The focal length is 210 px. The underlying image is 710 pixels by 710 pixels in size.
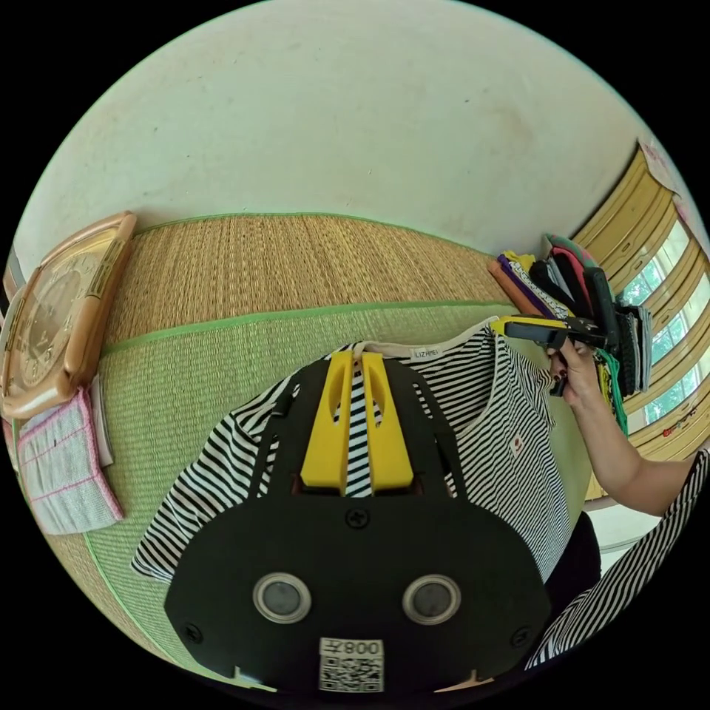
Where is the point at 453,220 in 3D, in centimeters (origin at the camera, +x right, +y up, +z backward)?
(37.3, 53.4, -64.3)

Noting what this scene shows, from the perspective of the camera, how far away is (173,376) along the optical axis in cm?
22.3

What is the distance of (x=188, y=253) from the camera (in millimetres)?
309

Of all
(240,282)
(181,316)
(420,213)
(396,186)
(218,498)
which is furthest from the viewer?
(420,213)

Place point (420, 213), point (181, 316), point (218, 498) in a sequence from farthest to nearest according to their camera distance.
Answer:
point (420, 213)
point (181, 316)
point (218, 498)

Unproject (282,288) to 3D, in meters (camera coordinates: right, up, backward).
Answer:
(-0.136, 0.131, -0.353)

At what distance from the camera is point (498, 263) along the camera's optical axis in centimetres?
72.1

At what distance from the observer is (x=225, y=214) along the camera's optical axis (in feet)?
1.26

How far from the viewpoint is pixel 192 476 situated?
18.0 centimetres

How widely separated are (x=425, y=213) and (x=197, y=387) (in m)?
0.80

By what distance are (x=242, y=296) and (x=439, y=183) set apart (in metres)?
0.66

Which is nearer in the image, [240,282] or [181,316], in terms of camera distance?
[181,316]

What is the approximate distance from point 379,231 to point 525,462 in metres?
0.73

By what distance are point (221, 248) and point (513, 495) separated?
804 mm

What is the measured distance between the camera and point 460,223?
0.67 metres

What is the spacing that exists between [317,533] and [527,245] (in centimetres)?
150.0

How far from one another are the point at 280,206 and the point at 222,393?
1.584 feet

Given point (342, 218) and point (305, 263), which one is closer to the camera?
point (305, 263)

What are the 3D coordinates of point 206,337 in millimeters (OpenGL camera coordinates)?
(-225, 33, -264)

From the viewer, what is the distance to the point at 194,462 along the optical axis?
0.19 metres

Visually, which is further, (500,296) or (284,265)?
(500,296)

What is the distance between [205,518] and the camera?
6.55 inches

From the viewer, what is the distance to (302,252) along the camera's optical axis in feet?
1.34
